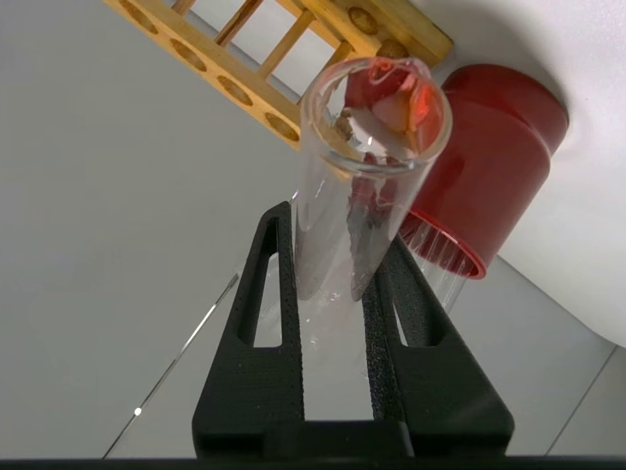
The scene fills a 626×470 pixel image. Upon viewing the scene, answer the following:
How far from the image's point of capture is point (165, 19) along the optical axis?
0.188 metres

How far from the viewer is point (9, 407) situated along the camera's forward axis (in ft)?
1.293

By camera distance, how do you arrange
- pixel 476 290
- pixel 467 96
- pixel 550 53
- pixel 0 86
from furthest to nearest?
pixel 476 290, pixel 0 86, pixel 467 96, pixel 550 53

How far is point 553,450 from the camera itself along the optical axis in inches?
19.86

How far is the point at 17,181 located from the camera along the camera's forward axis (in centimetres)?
38.0

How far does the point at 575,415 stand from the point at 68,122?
63.7cm

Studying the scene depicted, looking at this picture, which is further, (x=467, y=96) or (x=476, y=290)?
(x=476, y=290)

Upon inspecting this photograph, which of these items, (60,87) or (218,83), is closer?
(218,83)

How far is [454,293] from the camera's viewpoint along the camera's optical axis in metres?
0.470

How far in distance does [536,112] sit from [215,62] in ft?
0.515

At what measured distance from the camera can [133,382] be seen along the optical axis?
1.352ft

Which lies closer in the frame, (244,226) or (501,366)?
(244,226)

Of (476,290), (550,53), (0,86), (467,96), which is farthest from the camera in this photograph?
(476,290)

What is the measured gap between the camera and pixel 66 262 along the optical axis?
1.289 feet

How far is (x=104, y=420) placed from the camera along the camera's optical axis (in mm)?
409

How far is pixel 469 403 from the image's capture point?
0.233ft

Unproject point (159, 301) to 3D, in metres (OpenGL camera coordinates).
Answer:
(-0.153, -0.066, -0.410)

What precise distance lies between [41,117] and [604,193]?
45.4cm

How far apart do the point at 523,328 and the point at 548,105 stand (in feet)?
1.140

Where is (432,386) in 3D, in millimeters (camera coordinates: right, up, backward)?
(21, -26, -74)

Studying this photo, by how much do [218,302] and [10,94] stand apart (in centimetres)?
27.6

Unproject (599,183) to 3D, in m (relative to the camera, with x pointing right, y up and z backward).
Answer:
(0.168, 0.030, -0.255)

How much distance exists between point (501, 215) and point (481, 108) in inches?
2.11
